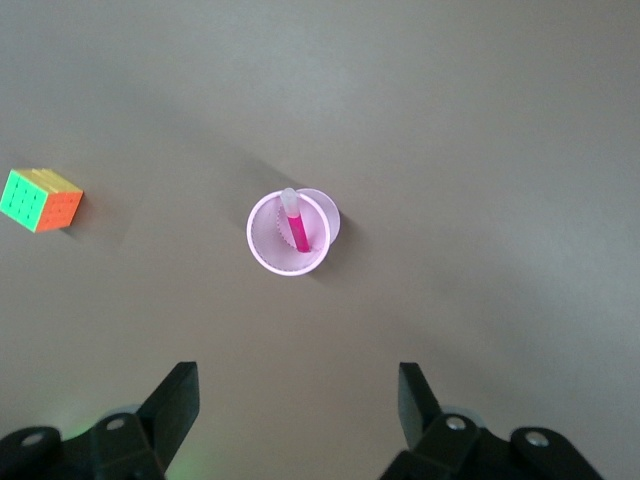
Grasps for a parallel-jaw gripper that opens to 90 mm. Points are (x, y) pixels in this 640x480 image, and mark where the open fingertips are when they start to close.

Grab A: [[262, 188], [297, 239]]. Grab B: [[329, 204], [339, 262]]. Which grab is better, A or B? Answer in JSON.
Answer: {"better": "A", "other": "finger_hits_object"}

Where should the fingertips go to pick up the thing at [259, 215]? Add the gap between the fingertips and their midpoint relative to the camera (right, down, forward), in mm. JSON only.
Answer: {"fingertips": [[308, 227], [353, 215]], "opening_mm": 52, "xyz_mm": [9, -25, 425]}

